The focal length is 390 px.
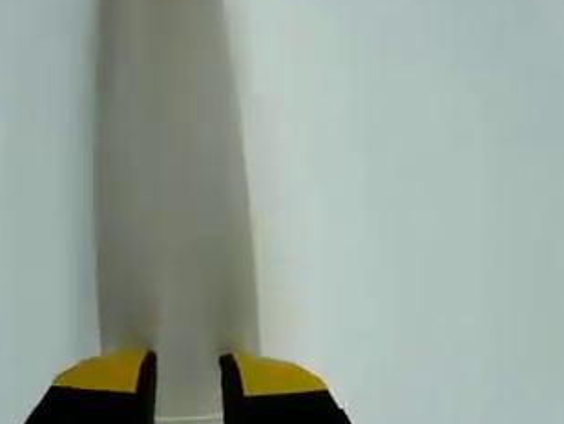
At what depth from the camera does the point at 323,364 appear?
15.9 cm

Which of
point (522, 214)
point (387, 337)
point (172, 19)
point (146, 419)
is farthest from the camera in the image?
point (522, 214)

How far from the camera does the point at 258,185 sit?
0.166 m

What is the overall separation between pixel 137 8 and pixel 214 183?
3.40 inches

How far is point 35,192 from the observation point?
0.148 metres

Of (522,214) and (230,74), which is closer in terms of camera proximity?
(230,74)

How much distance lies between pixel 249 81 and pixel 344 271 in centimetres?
9.7

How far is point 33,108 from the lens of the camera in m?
0.154

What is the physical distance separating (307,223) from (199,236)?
0.169 ft

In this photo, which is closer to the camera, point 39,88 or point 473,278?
point 39,88

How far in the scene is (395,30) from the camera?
0.634ft

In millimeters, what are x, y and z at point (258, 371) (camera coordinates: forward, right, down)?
(94, -5, 41)

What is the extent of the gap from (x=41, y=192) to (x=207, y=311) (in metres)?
0.094

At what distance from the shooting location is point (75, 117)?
157mm

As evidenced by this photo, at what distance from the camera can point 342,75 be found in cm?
18.2

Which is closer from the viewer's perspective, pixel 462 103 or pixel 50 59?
pixel 50 59

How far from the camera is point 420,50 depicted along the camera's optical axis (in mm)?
194

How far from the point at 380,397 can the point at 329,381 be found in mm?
28

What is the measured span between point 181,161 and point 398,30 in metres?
0.145

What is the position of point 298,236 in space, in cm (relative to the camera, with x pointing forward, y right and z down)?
(16.5, 0.7, 1.1)

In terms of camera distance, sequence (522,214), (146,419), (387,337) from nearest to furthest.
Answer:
(146,419) < (387,337) < (522,214)

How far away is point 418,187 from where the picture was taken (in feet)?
0.586

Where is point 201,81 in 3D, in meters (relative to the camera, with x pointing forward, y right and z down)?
(0.145, -0.031, -0.052)
